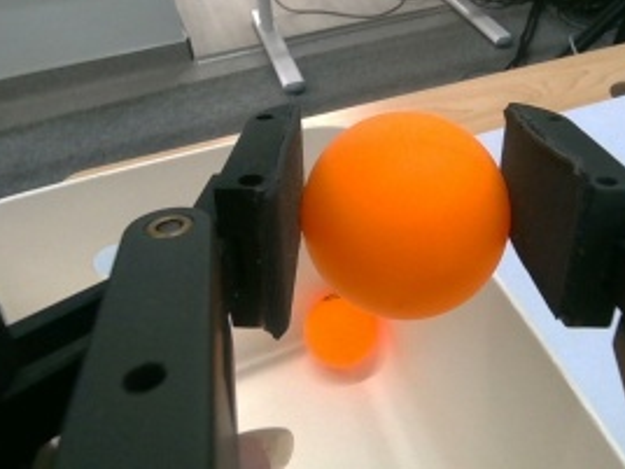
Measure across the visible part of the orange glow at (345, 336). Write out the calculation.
Actual size ≈ 3.9 cm
Endpoints: (309, 316), (372, 352)
Size in the image = √((372 − 309)² + (352 − 316)²) = 73 px
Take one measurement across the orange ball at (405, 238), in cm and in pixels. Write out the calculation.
Actual size ≈ 4.6 cm
Endpoints: (405, 110), (405, 318)
Size in the image = 318 − 110 = 208 px
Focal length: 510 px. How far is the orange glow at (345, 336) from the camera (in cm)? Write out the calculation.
Distance = focal length × actual size / size in the image = 510 × 3.9 / 73 = 27.2 cm
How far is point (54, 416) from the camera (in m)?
0.068
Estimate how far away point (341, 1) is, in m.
2.077
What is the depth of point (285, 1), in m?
2.061
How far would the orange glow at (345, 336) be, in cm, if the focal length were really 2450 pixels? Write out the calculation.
Distance = focal length × actual size / size in the image = 2450 × 3.9 / 73 = 130.9 cm
